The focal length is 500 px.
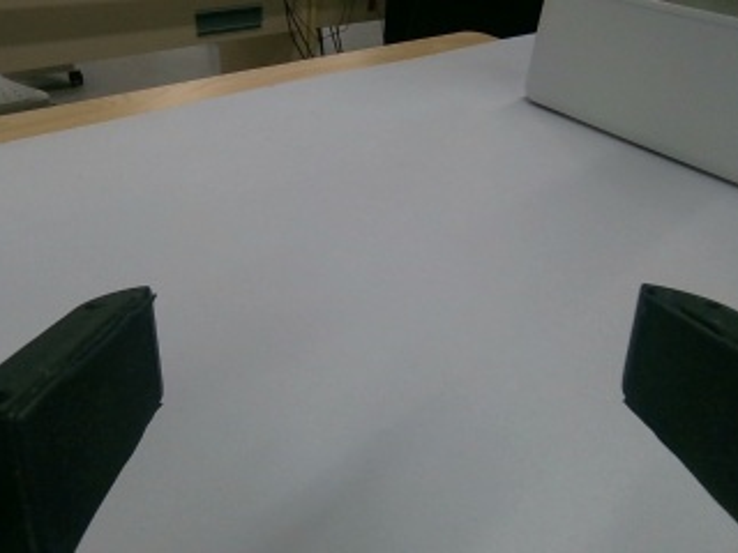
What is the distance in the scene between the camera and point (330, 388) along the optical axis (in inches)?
7.43

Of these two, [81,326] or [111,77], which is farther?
[111,77]

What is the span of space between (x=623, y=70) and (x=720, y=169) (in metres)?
0.096

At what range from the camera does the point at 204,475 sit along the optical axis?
0.156 m

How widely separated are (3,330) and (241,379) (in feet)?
0.325

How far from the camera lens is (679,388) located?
0.278 ft

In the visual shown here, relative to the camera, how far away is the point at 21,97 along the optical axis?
1502 millimetres

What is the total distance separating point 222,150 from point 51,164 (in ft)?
0.334

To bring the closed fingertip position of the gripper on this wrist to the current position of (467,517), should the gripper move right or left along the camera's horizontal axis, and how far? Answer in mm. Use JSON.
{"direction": "right", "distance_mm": 27}

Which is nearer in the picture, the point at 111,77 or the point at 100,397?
the point at 100,397

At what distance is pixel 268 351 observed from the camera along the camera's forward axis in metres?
0.199

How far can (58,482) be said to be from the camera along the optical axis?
0.061 metres

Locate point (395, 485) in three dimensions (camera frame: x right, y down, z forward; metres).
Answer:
(0.008, 0.067, 0.162)

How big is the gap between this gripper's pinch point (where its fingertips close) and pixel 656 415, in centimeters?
5.6

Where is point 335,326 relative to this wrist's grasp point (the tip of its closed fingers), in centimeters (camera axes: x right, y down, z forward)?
(-1.7, 1.4, 9.9)

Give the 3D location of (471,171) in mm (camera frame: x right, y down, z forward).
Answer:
(67, -69, 333)

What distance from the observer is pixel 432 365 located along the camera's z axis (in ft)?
0.666

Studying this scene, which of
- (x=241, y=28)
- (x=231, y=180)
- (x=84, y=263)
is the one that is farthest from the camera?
(x=241, y=28)

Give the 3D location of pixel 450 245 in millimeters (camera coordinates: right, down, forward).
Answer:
(43, -16, 267)

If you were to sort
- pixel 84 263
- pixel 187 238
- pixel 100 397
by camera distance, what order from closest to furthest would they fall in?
pixel 100 397 → pixel 84 263 → pixel 187 238

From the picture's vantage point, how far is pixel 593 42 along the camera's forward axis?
377 mm

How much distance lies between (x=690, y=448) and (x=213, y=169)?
28.1cm

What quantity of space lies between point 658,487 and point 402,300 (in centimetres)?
11.7

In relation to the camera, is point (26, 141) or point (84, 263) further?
point (26, 141)

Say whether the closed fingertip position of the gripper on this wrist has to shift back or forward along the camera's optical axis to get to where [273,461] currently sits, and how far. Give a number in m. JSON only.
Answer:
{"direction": "forward", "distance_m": 0.049}

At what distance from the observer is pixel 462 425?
18.3cm

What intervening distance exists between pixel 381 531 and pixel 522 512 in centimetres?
4.6
